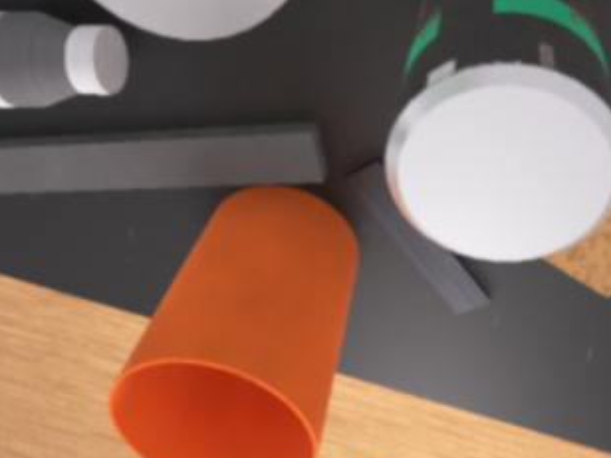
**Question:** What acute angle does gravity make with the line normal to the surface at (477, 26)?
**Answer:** about 90 degrees

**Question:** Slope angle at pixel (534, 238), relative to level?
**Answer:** about 0 degrees

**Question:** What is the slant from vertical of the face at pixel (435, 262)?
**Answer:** about 90 degrees

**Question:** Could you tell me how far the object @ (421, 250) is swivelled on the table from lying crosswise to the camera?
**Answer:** about 51 degrees

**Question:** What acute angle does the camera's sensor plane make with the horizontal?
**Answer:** about 42 degrees

